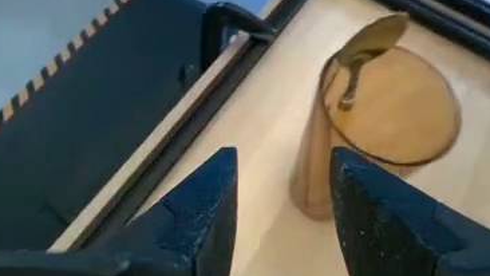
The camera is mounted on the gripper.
The metal spoon at [370, 44] lies at roughly 0.282m from the camera.
The left/right gap between the gripper fingers and the metal spoon at [370, 44] measures 0.072m to the right.
